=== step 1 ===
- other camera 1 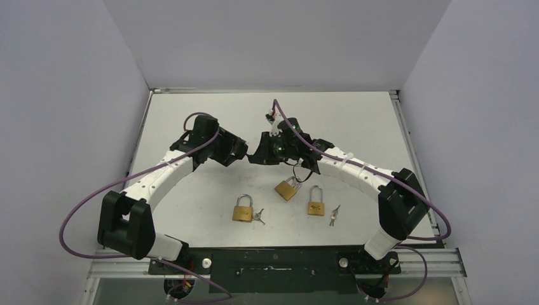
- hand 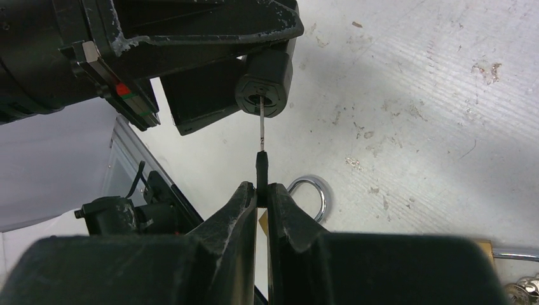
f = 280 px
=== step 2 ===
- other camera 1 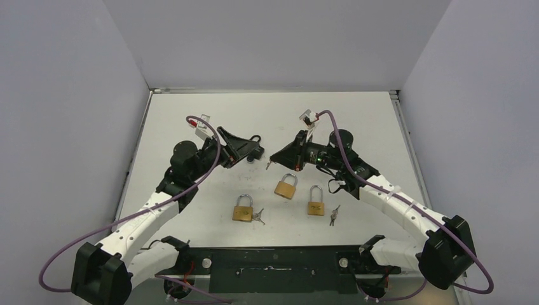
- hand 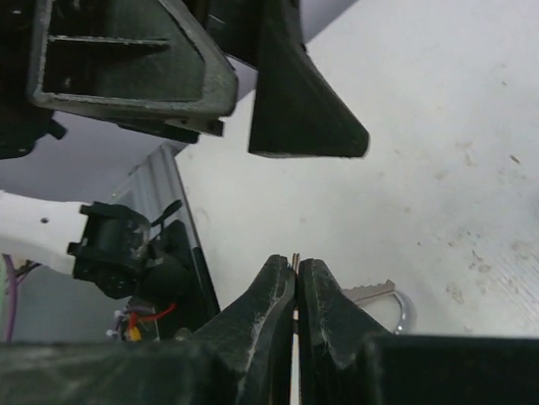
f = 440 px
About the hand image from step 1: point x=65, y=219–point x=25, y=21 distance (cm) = 33.2
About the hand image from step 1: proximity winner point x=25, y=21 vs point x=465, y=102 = point x=25, y=21
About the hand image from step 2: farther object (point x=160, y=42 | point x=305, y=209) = point x=305, y=209
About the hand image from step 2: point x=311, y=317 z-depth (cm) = 9.4
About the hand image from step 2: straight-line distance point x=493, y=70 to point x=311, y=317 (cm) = 46.9
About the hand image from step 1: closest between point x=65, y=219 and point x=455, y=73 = point x=455, y=73
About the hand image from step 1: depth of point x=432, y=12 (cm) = 23.6
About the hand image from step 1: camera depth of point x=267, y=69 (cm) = 13.1
